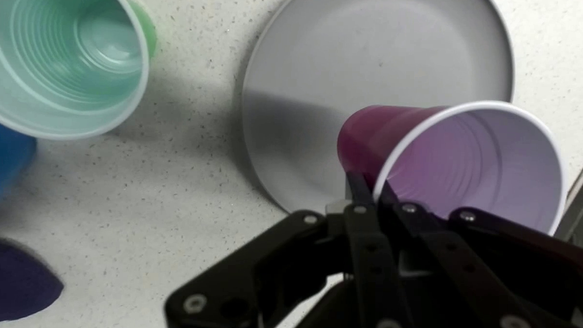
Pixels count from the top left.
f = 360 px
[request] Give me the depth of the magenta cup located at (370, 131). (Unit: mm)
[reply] 200
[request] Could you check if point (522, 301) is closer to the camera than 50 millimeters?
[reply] no
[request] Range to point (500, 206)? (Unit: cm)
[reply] 19.0
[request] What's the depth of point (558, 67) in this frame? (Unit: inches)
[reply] 13.8
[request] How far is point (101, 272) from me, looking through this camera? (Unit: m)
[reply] 0.362
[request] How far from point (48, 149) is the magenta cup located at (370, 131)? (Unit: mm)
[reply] 272
